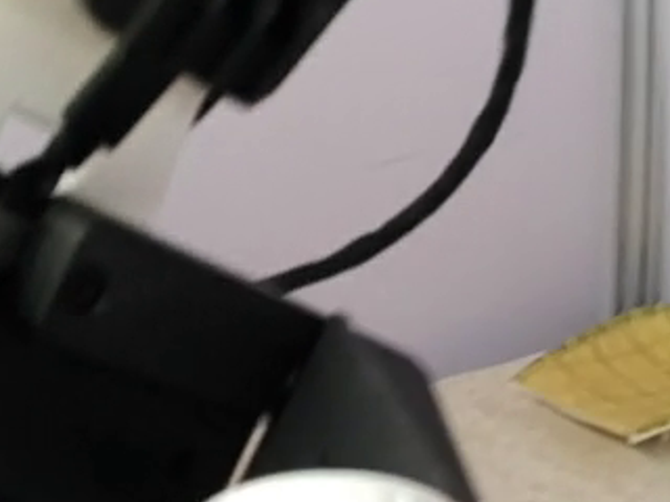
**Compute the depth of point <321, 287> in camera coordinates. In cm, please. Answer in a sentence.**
The z-distance from the camera to point <321, 287> is 85.5 centimeters.

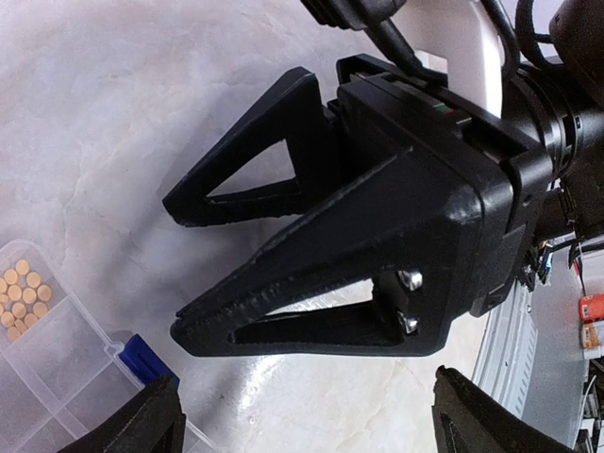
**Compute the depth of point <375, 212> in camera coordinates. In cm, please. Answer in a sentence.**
The z-distance from the camera to point <375, 212> is 6.9 centimeters.

